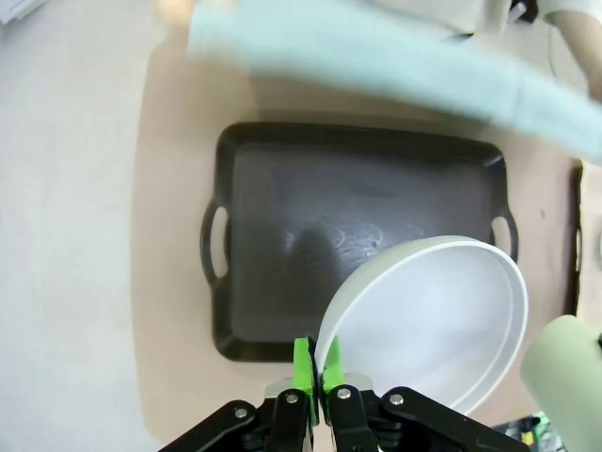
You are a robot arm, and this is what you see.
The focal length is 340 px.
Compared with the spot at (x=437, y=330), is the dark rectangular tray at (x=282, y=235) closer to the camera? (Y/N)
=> N.
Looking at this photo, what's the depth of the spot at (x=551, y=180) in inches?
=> Its depth is about 20.0 inches.
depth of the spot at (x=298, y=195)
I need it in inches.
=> Roughly 16.9 inches from the viewpoint.
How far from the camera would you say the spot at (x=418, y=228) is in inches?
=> Roughly 17.9 inches from the viewpoint.
